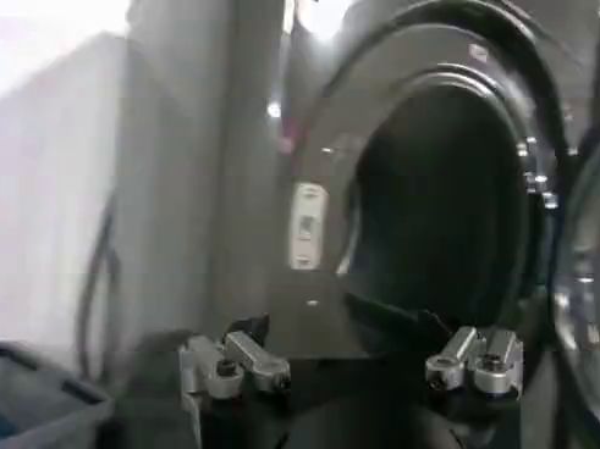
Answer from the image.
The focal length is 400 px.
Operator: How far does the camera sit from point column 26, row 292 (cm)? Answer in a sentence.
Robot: Point column 26, row 292 has a depth from the camera of 75.9 cm.
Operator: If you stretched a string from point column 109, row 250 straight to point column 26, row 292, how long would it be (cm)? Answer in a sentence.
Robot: The segment joining point column 109, row 250 and point column 26, row 292 has a length of 15.0 cm.
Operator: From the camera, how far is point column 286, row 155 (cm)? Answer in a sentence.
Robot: From where the picture was taken, point column 286, row 155 is about 36.0 cm away.
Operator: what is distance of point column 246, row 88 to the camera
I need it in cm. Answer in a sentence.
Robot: Relative to the camera, point column 246, row 88 sits at a depth of 34.6 cm.
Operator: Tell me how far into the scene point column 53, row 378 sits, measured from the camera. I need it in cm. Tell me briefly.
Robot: The scene depth at point column 53, row 378 is 67.1 cm.
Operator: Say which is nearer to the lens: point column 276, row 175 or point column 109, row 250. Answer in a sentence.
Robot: Between point column 276, row 175 and point column 109, row 250, the one more in the foreground is point column 276, row 175.
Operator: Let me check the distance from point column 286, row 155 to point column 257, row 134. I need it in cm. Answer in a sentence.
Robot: The estimated distance from point column 257, row 134 to point column 286, row 155 is 3.1 cm.
